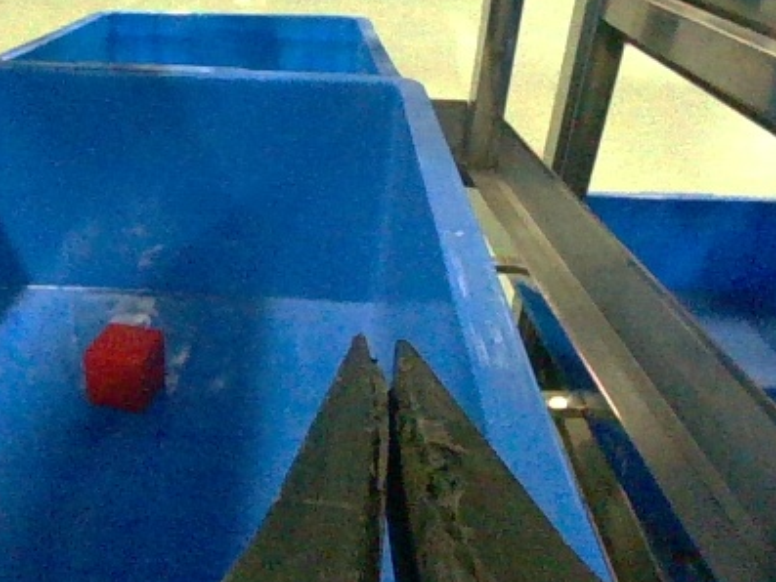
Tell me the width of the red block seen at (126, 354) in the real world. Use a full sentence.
The real width of the red block seen at (126, 354) is roughly 4.5 centimeters.
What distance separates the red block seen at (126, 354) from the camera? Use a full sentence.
In camera coordinates, the red block seen at (126, 354) has a depth of 44.9 centimeters.
